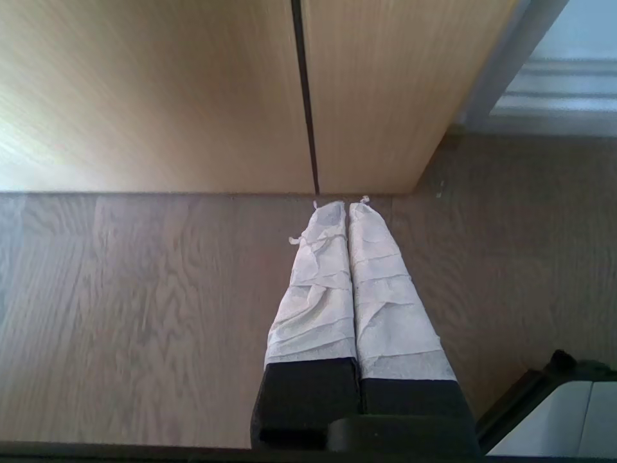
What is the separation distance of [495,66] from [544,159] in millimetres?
235

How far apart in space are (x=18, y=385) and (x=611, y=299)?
969 mm

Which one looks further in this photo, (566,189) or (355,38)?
(566,189)

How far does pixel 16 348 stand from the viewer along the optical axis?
68.5cm

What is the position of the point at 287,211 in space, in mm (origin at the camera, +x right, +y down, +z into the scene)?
(-37, -34, 718)

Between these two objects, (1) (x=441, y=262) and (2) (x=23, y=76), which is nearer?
(2) (x=23, y=76)

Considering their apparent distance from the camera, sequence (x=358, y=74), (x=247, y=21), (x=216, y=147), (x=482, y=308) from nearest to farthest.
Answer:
(x=247, y=21) < (x=358, y=74) < (x=216, y=147) < (x=482, y=308)

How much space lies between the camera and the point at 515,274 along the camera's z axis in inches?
26.50

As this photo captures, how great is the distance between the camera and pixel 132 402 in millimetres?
654

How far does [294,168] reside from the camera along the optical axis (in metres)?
0.604

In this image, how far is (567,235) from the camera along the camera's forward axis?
2.242ft

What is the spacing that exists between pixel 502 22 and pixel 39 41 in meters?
0.378

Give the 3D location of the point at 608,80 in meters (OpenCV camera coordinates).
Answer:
(0.480, -0.241, 0.671)

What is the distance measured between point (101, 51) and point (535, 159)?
26.49 inches

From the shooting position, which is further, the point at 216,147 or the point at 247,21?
the point at 216,147

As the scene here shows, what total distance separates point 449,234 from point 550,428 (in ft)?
1.165

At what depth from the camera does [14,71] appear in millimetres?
390

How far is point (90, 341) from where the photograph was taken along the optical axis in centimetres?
68.1

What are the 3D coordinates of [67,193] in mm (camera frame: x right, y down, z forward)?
(-439, -70, 747)

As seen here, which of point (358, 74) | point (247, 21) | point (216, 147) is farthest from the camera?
point (216, 147)

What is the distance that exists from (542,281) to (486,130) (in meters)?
0.271

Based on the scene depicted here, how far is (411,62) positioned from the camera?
36.5cm

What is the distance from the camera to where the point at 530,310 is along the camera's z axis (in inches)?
25.91
